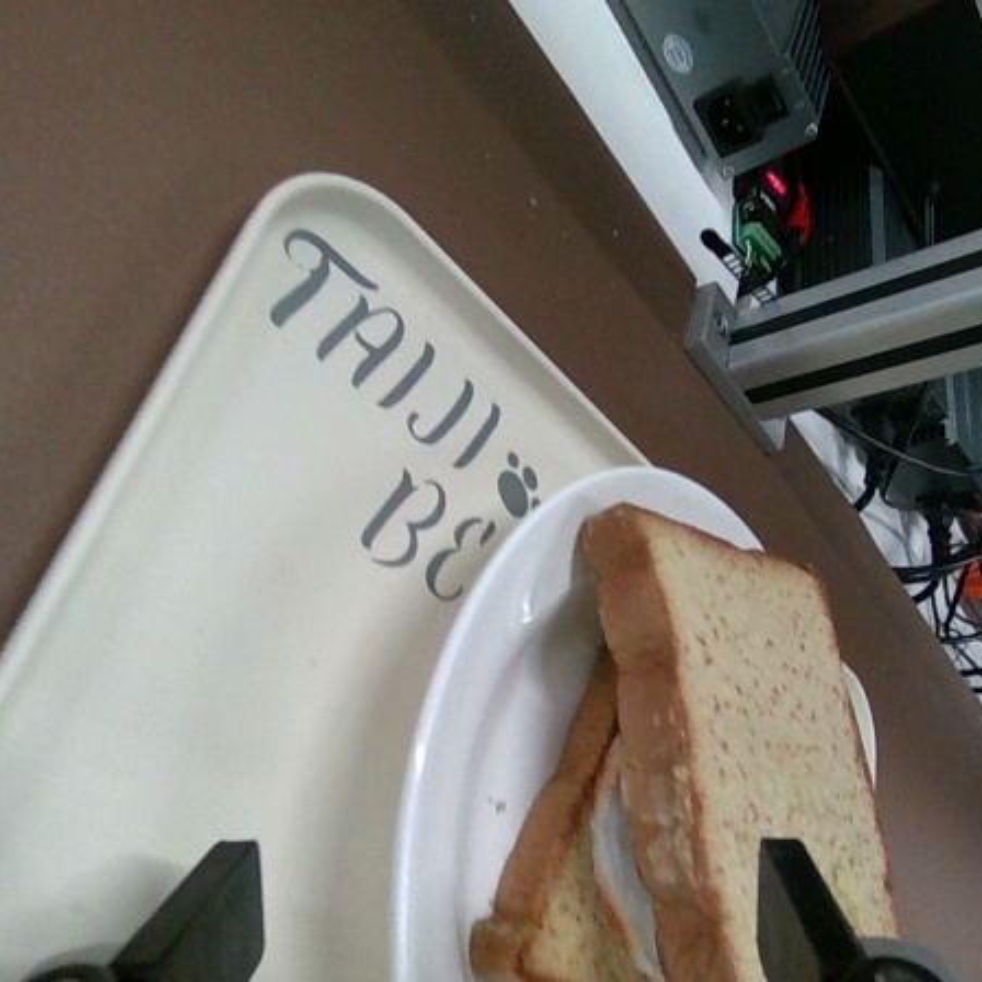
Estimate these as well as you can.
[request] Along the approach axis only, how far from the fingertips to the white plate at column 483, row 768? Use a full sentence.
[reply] Only counting the approach direction, the white plate at column 483, row 768 is forward of the fingertip plane by 65 millimetres.
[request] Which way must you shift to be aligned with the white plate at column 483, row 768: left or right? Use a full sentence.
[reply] Compared with the jaws, the white plate at column 483, row 768 is off to the left.
